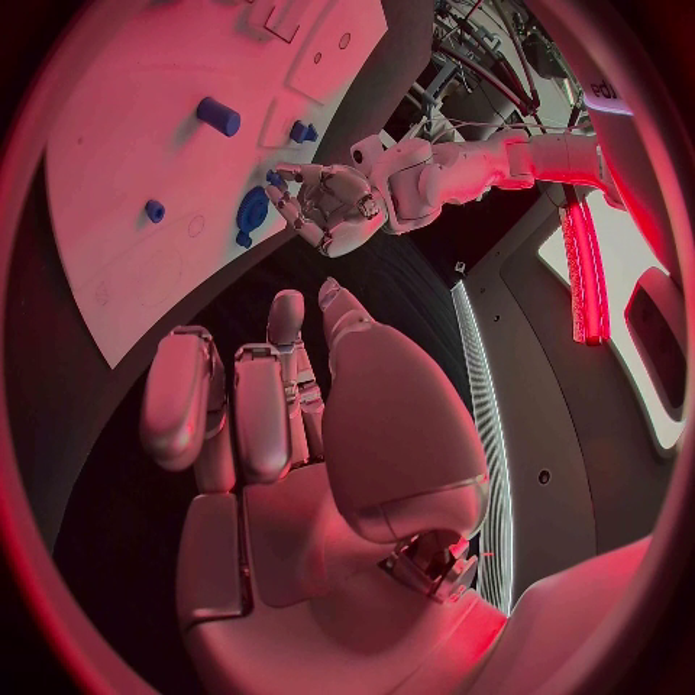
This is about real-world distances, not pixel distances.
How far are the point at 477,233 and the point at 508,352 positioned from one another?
1593 mm

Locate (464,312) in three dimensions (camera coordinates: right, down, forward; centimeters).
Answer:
(171.6, -39.1, 240.1)

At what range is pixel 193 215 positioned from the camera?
15.9cm

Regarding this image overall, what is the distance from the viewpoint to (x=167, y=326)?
0.705 feet

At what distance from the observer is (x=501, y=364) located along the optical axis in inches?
61.12

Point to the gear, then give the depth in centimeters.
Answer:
[254,216], 24.7 centimeters

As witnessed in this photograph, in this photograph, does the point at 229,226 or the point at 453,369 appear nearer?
the point at 229,226

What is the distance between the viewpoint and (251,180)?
0.211m

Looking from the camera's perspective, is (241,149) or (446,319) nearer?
(241,149)

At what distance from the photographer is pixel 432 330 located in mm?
1723

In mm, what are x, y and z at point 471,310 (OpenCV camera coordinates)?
(1750, -392, 2273)

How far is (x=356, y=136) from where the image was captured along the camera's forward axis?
0.409 meters

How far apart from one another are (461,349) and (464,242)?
1.388 m

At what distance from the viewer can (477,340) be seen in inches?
77.99

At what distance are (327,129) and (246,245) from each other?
0.238 m

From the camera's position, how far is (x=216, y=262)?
0.254 meters

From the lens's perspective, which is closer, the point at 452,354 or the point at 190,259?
the point at 190,259

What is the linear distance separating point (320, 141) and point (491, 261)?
297.4 cm
